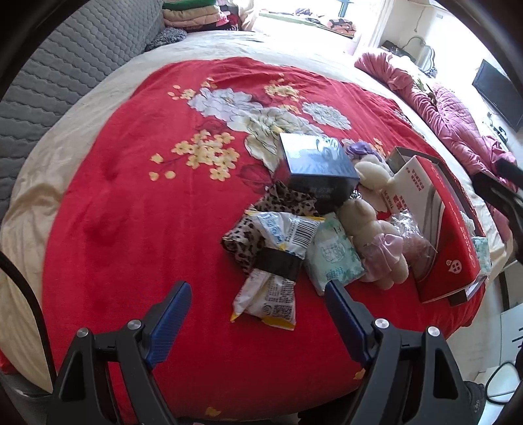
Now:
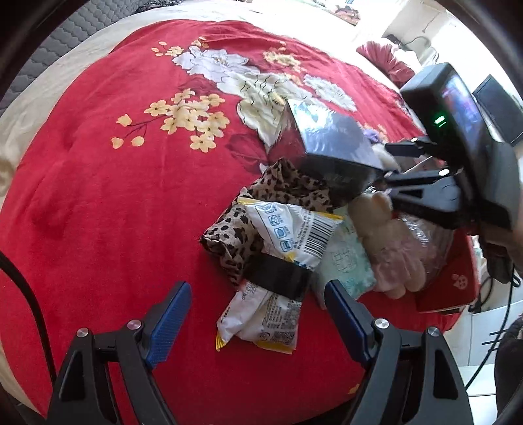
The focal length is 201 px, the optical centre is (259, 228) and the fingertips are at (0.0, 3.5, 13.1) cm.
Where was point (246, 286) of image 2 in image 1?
[253, 272]
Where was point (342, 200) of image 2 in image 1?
[334, 207]
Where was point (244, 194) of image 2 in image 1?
[251, 209]
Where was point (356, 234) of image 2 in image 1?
[343, 233]
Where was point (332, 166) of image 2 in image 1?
[316, 182]
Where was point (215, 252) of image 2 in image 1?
[231, 250]
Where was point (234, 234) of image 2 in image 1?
[243, 235]
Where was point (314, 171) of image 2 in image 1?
[303, 186]
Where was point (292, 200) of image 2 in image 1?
[286, 210]
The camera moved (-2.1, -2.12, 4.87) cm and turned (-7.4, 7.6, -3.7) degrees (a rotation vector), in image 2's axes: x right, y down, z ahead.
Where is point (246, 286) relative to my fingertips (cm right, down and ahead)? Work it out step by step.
In image 1: (253, 272)
Lens distortion: small
Corrected for the turn = (253, 272) rotated by (7.4, -7.6, 3.7) degrees = (224, 244)
Shift in y = 244 − 286 = -42 px
Pixels from centre = 244 − 228 = 16 px
Depth = (focal length × move down − pixels from centre × move ahead) ÷ shift = (201 × (-2.12) − 16 × 4.87) ÷ (-42) = (-426.12 − 77.92) ÷ (-42) = -504.04 ÷ (-42) = 12.0 cm
Right of the camera = (x − centre x) × depth ÷ focal length = (246 − 259) × 12.0 ÷ 201 = -0.8 cm
Down from the camera = (y − centre y) × depth ÷ focal length = (286 − 228) × 12.0 ÷ 201 = 3.5 cm
From the fingertips = (right, down, depth) − fingertips = (-0.8, 3.5, 12.0) − (0.0, 3.5, 13.1) = (-0.8, 0.0, -1.1) cm
If I closed now, would that point be between the fingertips? yes
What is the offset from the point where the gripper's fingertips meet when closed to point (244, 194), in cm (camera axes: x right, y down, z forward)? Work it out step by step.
In image 1: (251, 209)
Lens distortion: small
Corrected for the turn = (251, 209) rotated by (7.4, -7.6, 3.7) degrees = (226, 180)
Shift in x = 226 − 244 = -18 px
Pixels from centre = 226 − 259 = -33 px
Depth = (focal length × move right − pixels from centre × move ahead) ÷ shift = (201 × (-2.1) − (-33) × 4.87) ÷ (-18) = (-422.1 − (-160.71)) ÷ (-18) = -261.39 ÷ (-18) = 14.5 cm
Right of the camera = (x − centre x) × depth ÷ focal length = (244 − 259) × 14.5 ÷ 201 = -1.1 cm
Down from the camera = (y − centre y) × depth ÷ focal length = (194 − 228) × 14.5 ÷ 201 = -2.5 cm
From the fingertips = (right, down, depth) − fingertips = (-1.1, -2.5, 14.5) − (0.0, 3.5, 13.1) = (-1.1, -6.0, 1.4) cm
If I closed now, would that point be between the fingertips? no
